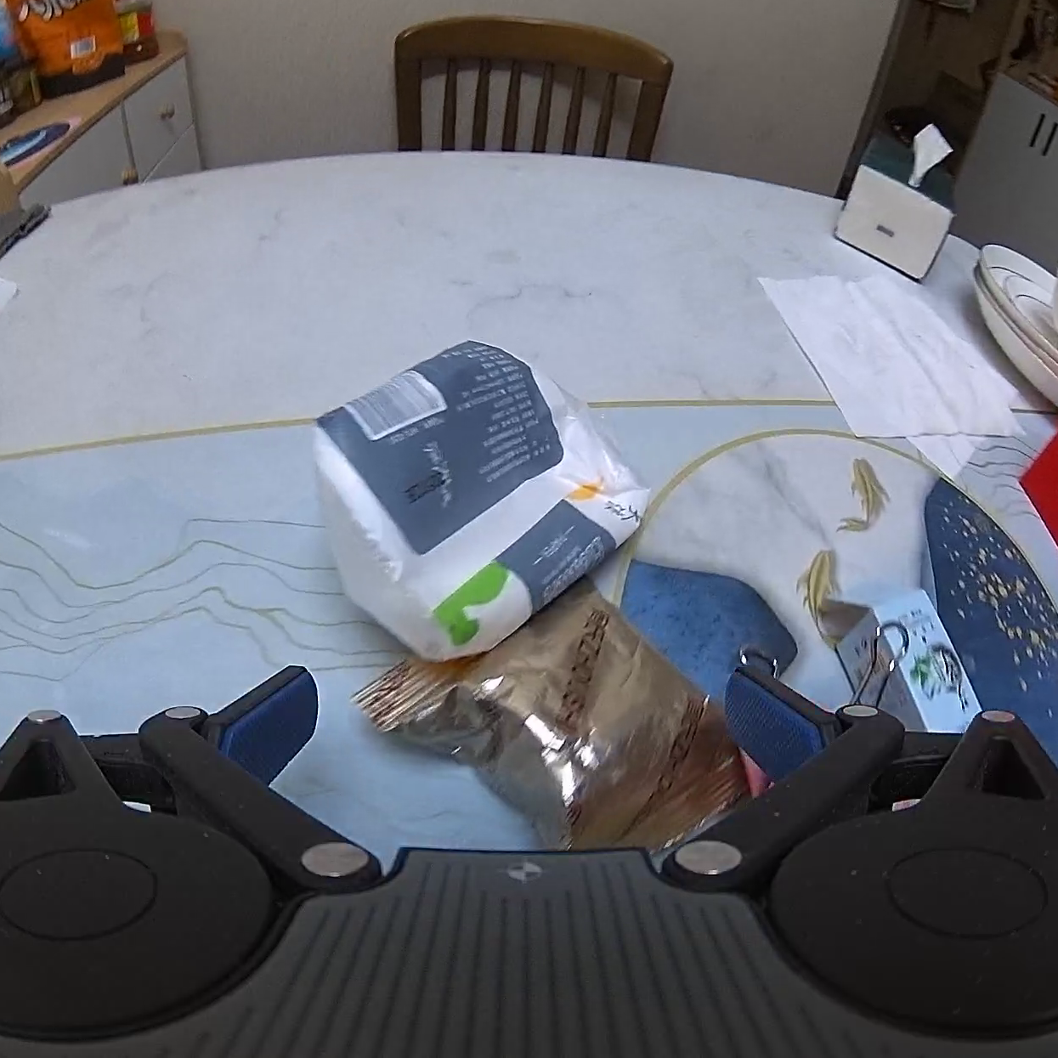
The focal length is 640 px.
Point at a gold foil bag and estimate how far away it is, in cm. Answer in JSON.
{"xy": [591, 733], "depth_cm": 15.7}
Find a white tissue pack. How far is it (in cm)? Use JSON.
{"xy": [445, 498], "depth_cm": 18.1}
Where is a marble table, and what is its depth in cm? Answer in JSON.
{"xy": [205, 294], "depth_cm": 31.8}
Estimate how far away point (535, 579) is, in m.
0.18
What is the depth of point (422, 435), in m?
0.18
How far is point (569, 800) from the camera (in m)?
0.14
